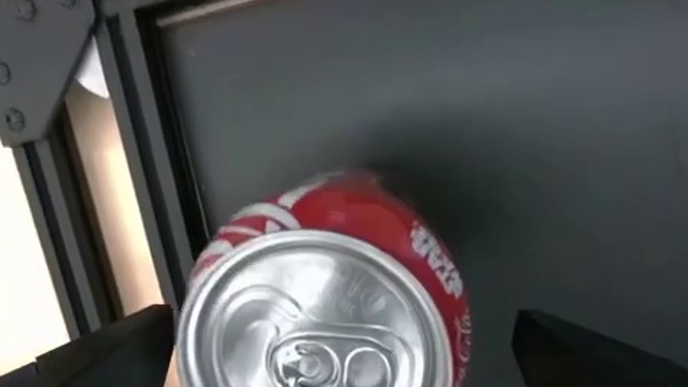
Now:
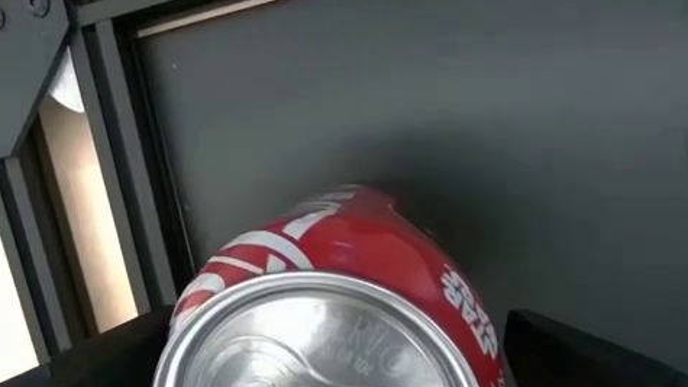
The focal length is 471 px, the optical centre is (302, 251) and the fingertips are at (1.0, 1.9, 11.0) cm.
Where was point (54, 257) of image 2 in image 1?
[81, 231]
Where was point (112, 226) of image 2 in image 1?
[135, 203]
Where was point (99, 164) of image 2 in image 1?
[122, 145]
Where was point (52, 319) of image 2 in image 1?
[79, 287]
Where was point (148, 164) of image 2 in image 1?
[168, 146]
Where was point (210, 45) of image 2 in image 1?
[225, 34]
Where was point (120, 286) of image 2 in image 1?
[142, 258]
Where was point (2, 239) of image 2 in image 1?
[32, 215]
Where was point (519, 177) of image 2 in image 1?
[514, 162]
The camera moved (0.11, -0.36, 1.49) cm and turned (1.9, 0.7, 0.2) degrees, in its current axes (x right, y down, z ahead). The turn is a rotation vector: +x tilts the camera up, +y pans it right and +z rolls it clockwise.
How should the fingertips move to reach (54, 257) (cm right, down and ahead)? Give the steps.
In image 1: (81, 231)
Lens distortion: small
With the camera's turn undone = (81, 231) rotated by (-1.9, -0.7, -0.2) degrees = (74, 247)
Shift in x = 74 - 54 = 20 px
Pixels from centre = 74 - 302 = -228 px
Depth = (focal length · move right - pixels from centre · move ahead) / shift = (471 · 0.11 - (-228) · 1.49) / 20 = (51.81 - (-339.72)) / 20 = 391.53 / 20 = 19.6 cm
Right of the camera = (x - centre x) · depth / focal length = (54 - 302) · 19.6 / 471 = -10.3 cm
Down from the camera = (y - centre y) · depth / focal length = (257 - 251) · 19.6 / 471 = 0.2 cm
Offset = (right, down, depth) - fingertips = (-10.3, 0.2, 19.6) - (1.0, 1.9, 11.0) = (-11.3, -1.7, 8.6) cm
Would the fingertips close on that exact spot? no
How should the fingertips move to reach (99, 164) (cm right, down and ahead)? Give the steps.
In image 1: (122, 145)
Lens distortion: small
With the camera's turn undone = (122, 145) rotated by (-1.9, -0.7, -0.2) degrees = (116, 161)
Shift in x = 116 - 99 = 17 px
Pixels from centre = 116 - 302 = -186 px
Depth = (focal length · move right - pixels from centre · move ahead) / shift = (471 · 0.11 - (-186) · 1.49) / 17 = (51.81 - (-277.14)) / 17 = 328.95 / 17 = 19.3 cm
Right of the camera = (x - centre x) · depth / focal length = (99 - 302) · 19.3 / 471 = -8.3 cm
Down from the camera = (y - centre y) · depth / focal length = (164 - 251) · 19.3 / 471 = -3.6 cm
Offset = (right, down, depth) - fingertips = (-8.3, -3.6, 19.3) - (1.0, 1.9, 11.0) = (-9.3, -5.5, 8.3) cm
Would the fingertips close on that exact spot? no
